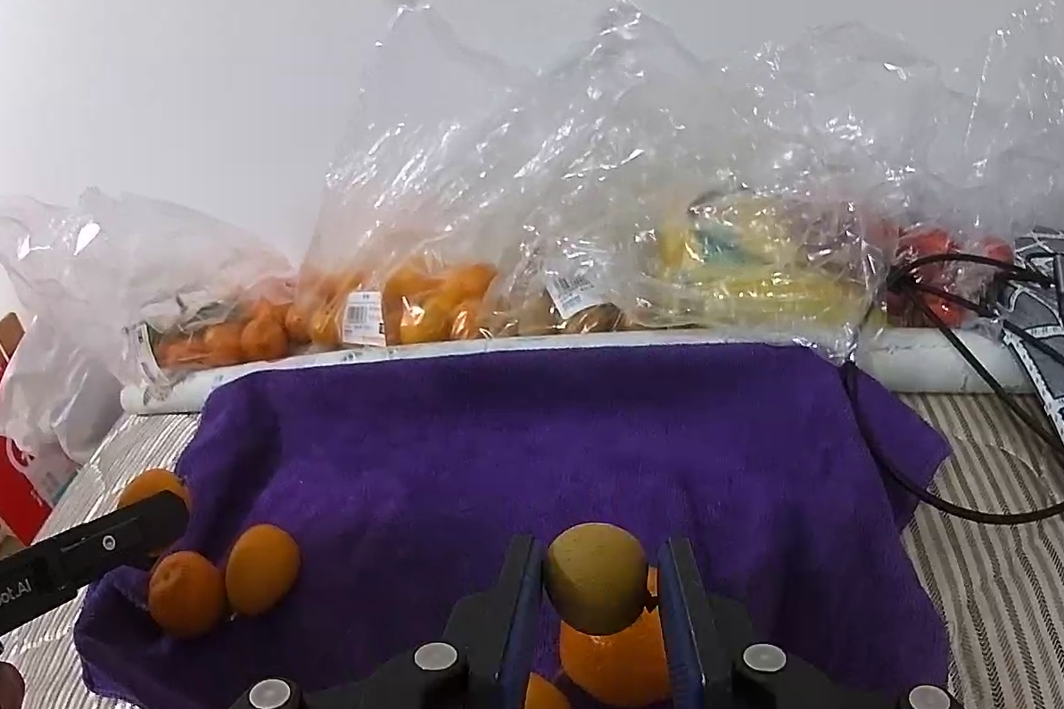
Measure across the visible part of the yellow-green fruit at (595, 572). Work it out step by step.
Physical size ≈ 2.5 cm
Opposite edges: (594, 522), (597, 635)
Size in the image = √((597 - 594)² + (635 - 522)²) = 113 px
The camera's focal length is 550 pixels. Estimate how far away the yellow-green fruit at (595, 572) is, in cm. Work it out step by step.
Distance = focal length × physical size / size in the image = 550 × 2.5 / 113 = 12.2 cm
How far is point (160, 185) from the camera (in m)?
0.392
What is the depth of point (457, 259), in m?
0.354
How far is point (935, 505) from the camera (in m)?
0.182
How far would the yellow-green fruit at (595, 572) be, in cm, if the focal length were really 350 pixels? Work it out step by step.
Distance = focal length × physical size / size in the image = 350 × 2.5 / 113 = 7.7 cm
